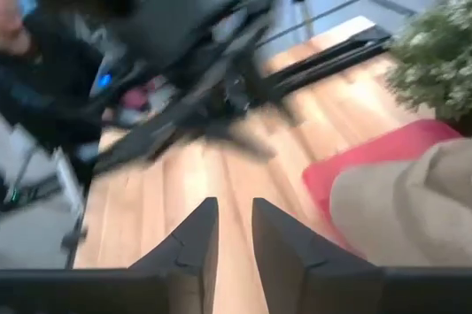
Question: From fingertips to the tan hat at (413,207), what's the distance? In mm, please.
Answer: 242 mm

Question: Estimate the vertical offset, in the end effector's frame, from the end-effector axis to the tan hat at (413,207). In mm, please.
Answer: down 80 mm

